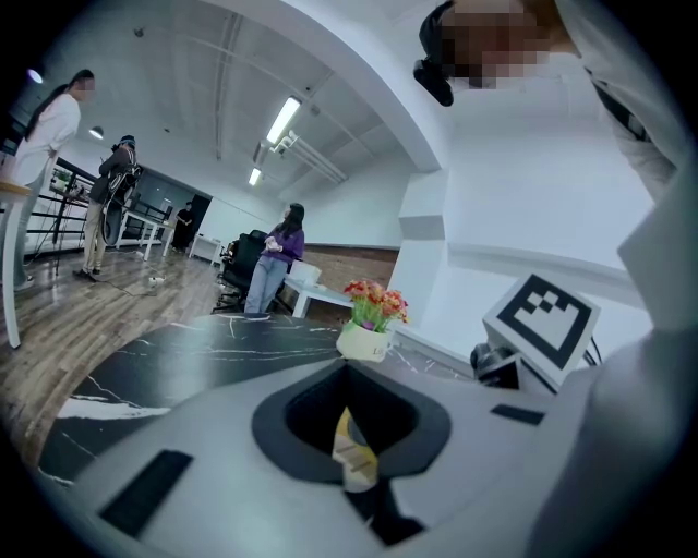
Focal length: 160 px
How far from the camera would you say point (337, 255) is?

It's roughly 2.51 meters from the lens.

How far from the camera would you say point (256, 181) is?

It's roughly 4.00 meters from the lens.

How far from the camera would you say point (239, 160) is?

It's roughly 3.77 meters from the lens.

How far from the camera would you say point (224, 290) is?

It's roughly 2.62 meters from the lens.

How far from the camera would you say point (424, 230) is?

It's roughly 1.27 meters from the lens.

